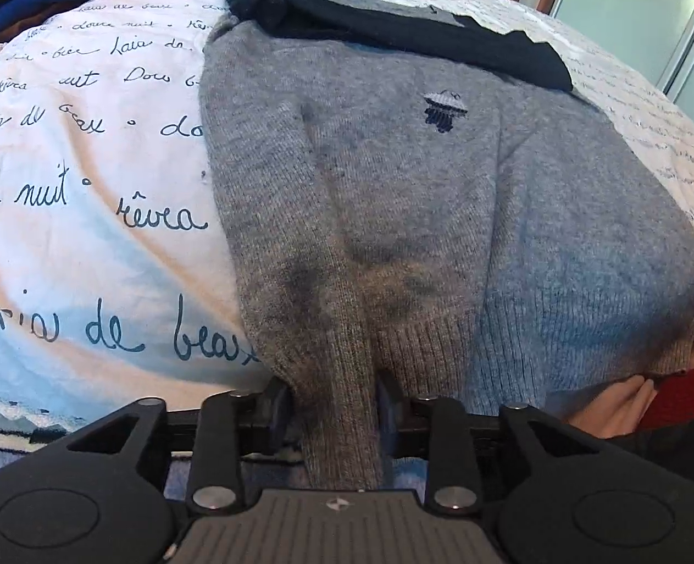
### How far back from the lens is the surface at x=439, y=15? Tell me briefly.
48.0 cm from the camera.

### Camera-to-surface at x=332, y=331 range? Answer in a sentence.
The camera is 14.1 cm from the surface at x=332, y=331.

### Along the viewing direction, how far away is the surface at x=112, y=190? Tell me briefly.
Close to 15.8 cm.

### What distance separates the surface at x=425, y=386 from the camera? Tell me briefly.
14.4 cm, roughly.

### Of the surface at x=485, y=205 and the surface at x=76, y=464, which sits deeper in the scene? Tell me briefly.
Probably the surface at x=485, y=205.

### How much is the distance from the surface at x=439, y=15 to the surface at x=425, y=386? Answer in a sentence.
I'd say 54.4 cm.

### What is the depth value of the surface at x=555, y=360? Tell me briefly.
18.3 cm, roughly.

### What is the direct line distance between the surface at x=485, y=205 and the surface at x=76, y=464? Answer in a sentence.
That's roughly 18.8 cm.

